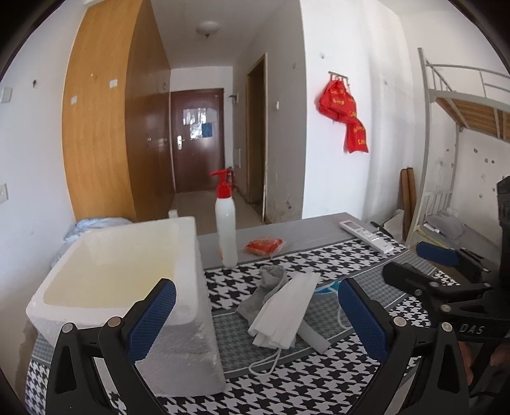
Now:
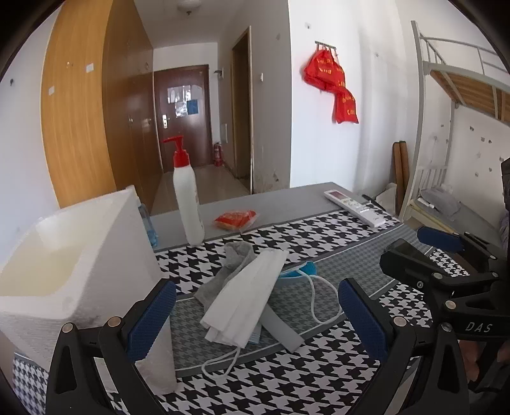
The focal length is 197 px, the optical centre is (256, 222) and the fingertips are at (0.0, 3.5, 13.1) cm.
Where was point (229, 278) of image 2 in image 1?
[269, 295]
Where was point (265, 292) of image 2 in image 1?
[303, 305]
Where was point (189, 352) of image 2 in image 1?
[235, 357]
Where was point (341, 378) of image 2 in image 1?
[361, 373]
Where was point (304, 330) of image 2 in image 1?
[329, 337]
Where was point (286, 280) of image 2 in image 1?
[318, 296]
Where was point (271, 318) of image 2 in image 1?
[303, 327]
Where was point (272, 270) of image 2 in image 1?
[307, 288]
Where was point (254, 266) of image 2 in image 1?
[291, 285]
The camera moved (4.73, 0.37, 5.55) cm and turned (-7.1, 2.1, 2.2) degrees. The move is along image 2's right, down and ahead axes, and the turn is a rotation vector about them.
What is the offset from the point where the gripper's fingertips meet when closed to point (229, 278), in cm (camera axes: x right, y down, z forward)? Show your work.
Match in image 1: (269, 295)
Lens distortion: small
Corrected for the turn = (269, 295) rotated by (7.1, -2.1, -2.2) degrees = (264, 268)
Parallax in x = 264 - 229 = 35 px
Pixels from centre = 264 - 256 = 8 px
Depth = (focal length * move right - pixels from centre * move ahead) / parallax = (197 * 4.73 - 8 * 5.55) / 35 = (931.81 - 44.4) / 35 = 887.41 / 35 = 25.4 cm
Right of the camera: about -3.6 cm
Down from the camera: about 7.6 cm
Offset = (right, down, depth) - fingertips = (-3.6, 7.6, 25.4) - (0.0, 3.5, 13.1) = (-3.6, 4.1, 12.3) cm
Would the fingertips close on that exact spot? no
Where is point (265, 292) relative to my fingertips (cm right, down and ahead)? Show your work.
Match in image 1: (303, 305)
Lens distortion: too large to triangulate
Estimated depth: about 19.2 cm
Right of the camera: about 0.9 cm
Down from the camera: about 7.2 cm
Offset = (right, down, depth) - fingertips = (0.9, 7.2, 19.2) - (0.0, 3.5, 13.1) = (0.9, 3.7, 6.1) cm
Would the fingertips close on that exact spot? no
